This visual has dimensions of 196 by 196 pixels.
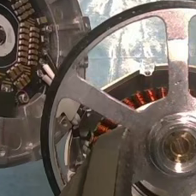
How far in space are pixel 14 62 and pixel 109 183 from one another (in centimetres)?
7.7

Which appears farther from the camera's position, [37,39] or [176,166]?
[37,39]

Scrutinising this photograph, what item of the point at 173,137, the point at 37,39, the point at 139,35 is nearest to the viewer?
the point at 173,137

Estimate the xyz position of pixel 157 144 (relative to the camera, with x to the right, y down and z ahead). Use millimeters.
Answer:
(17, 13, 95)

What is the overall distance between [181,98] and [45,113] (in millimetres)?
40

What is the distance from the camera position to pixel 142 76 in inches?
5.58

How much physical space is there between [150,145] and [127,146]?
1.4 cm

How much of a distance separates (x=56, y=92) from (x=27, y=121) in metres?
0.033

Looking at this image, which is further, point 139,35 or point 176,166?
point 139,35

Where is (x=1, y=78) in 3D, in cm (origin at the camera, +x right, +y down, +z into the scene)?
(-3.4, -0.7, 12.4)

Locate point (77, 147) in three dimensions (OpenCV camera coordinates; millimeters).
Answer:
(-8, 21, 142)

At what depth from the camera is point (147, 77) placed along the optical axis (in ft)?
0.465

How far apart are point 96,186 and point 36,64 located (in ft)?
0.262

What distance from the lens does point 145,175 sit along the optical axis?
0.096 m

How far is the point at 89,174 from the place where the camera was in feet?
0.234

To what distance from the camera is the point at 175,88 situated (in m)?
0.094

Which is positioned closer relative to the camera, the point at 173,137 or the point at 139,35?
the point at 173,137

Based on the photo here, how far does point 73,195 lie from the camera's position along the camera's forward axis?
6.8 cm

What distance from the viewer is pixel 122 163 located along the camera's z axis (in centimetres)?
7.5

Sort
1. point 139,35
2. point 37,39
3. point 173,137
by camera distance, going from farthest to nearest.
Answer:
1. point 139,35
2. point 37,39
3. point 173,137

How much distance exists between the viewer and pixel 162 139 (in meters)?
0.094

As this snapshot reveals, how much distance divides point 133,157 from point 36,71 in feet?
0.213

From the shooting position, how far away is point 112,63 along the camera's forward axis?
21.5 centimetres
